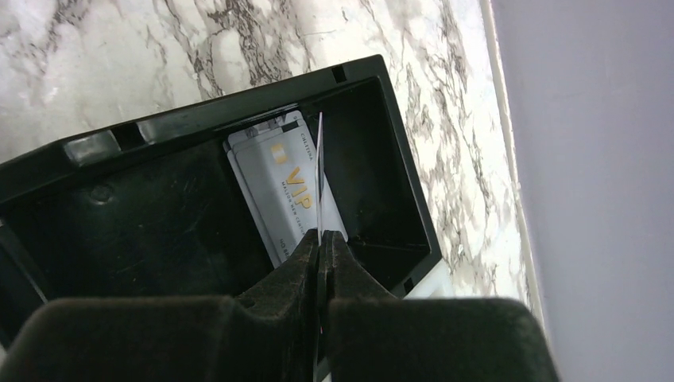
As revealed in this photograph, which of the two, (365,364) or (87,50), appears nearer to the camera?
(365,364)

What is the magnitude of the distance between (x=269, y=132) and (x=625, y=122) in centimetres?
39.6

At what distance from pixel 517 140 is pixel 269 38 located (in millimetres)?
378

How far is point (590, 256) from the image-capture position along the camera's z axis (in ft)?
1.453

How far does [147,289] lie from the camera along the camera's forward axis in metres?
0.170

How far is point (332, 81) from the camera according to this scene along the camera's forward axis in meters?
0.150

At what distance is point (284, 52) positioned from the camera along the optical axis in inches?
8.96

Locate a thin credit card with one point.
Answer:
(318, 170)

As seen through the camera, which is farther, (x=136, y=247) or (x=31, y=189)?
(x=136, y=247)

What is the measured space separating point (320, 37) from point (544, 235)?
41.5 cm

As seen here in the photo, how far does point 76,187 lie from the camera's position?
0.498ft

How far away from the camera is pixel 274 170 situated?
0.681 ft

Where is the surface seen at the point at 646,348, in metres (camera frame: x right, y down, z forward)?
(0.386, 0.195, 0.429)

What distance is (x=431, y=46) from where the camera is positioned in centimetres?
33.8

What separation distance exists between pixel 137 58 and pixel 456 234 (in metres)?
0.310

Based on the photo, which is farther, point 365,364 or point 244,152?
point 244,152

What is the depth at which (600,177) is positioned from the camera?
1.335 feet

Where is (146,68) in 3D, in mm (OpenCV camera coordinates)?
(-99, -64, 174)
